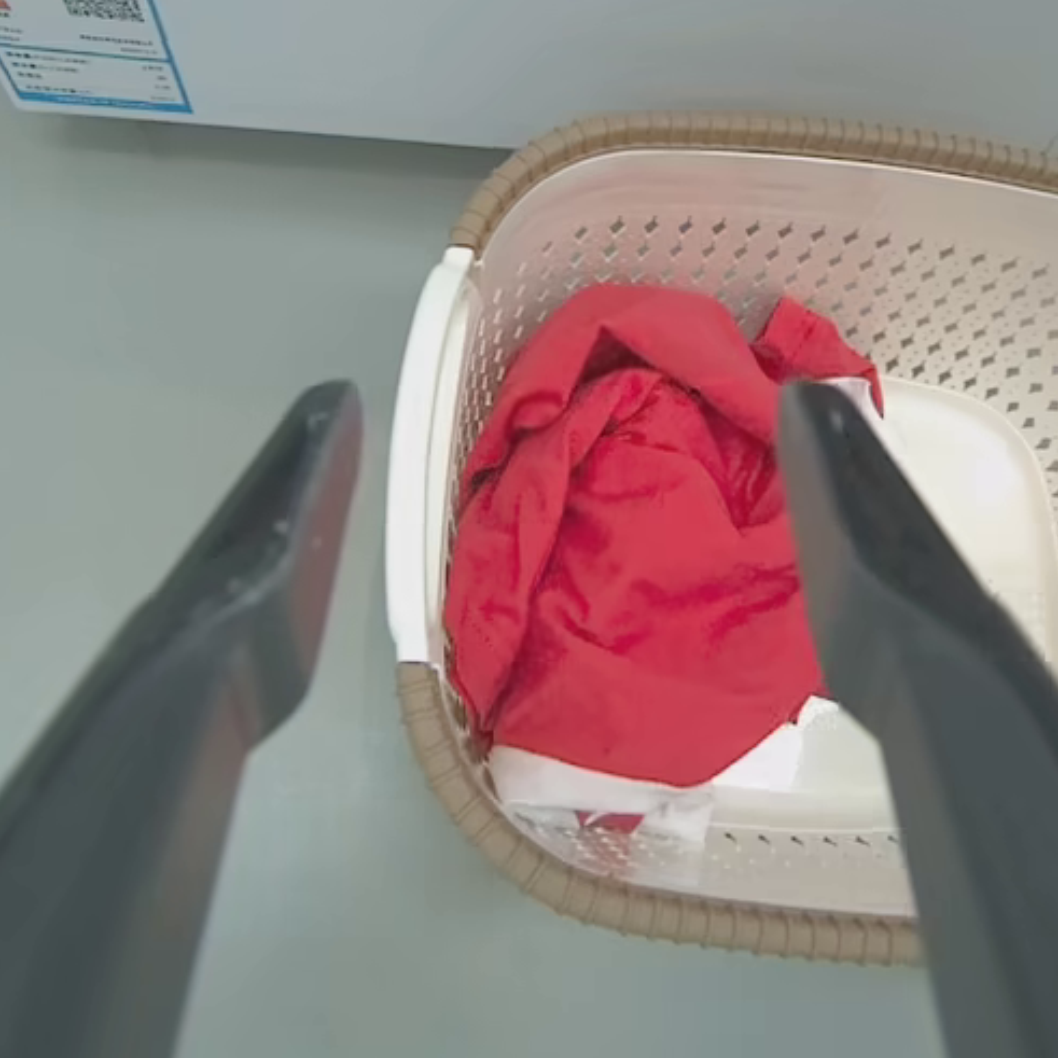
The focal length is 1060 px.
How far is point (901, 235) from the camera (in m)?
0.379
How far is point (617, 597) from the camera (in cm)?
31.0
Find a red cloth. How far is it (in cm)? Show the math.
Location: (634, 664)
Edge pixels: (607, 773), (695, 294)
Apparent size = sqrt((695 - 607)**2 + (773 - 294)**2) = 487 px
True size ~ 15.3 cm
Depth = focal length * true size / apparent size = 1060 * 15.3 / 487 = 33.3 cm
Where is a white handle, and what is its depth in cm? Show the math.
Location: (414, 513)
Edge pixels: (401, 660), (443, 259)
Apparent size = sqrt((443 - 401)**2 + (660 - 259)**2) = 403 px
True size ~ 11.4 cm
Depth = focal length * true size / apparent size = 1060 * 11.4 / 403 = 30.0 cm
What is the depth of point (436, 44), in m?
0.390
